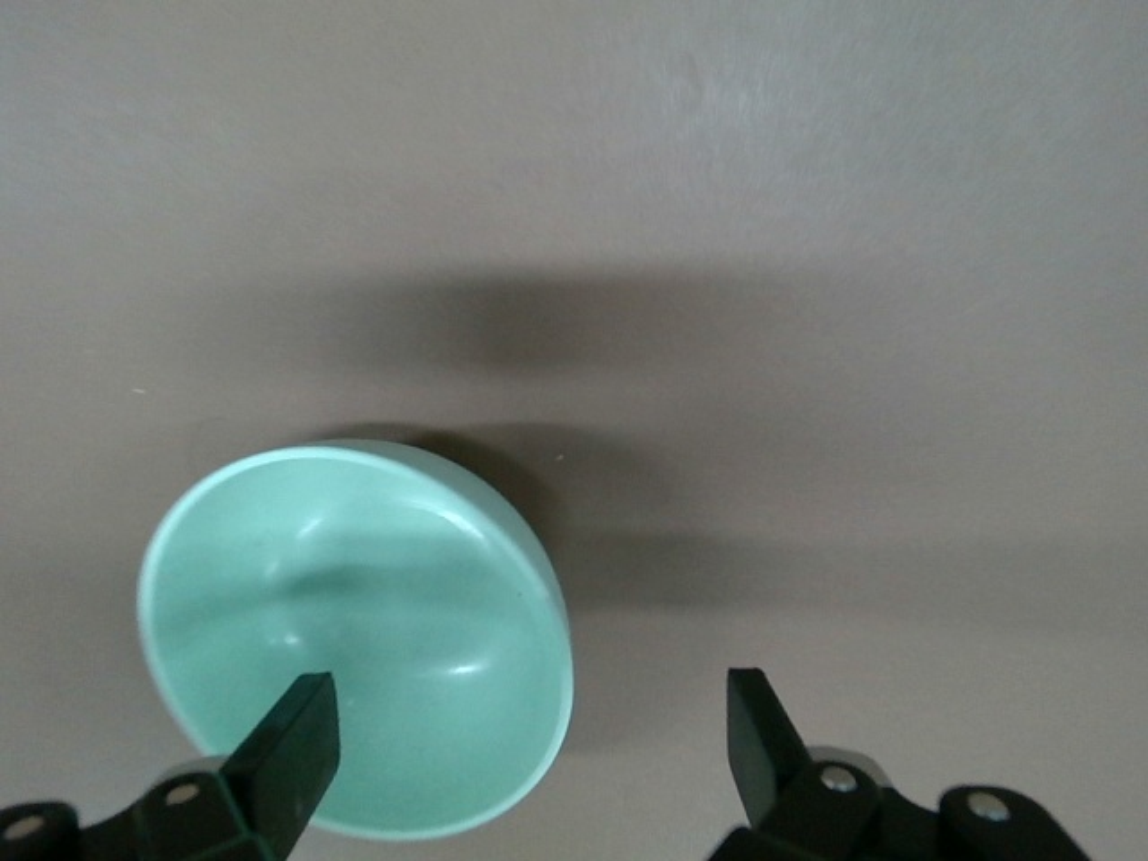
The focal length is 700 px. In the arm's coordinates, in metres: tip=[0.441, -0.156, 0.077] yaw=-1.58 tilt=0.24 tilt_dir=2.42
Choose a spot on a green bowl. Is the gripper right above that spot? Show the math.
Green bowl: pixel (368, 564)
Where the gripper would land: (557, 610)
Offset right in the picture ~ -0.079 m
Offset up in the picture ~ -0.015 m (measured in the arm's xy plane; from this camera angle, the point appears above the landing spot)
Picture right, in the arm's axes = (cos(yaw), sin(yaw)) = (cos(-1.58), sin(-1.58)) = (-0.009, -1.000)
Picture up, in the arm's axes = (-sin(yaw), cos(yaw)) = (1.000, -0.009)
Move = offset right * picture right + offset up * picture up = -0.079 * (-0.009, -1.000) + (-0.015) * (1.000, -0.009) = (-0.014, 0.079) m
New position = tip + move = (0.441, -0.156) + (-0.014, 0.079) = (0.427, -0.077) m
Length of the move = sqrt((-0.014)**2 + 0.079**2) = 0.080 m
Lined up (within 0.02 m)? 0.080 >= 0.02, so no
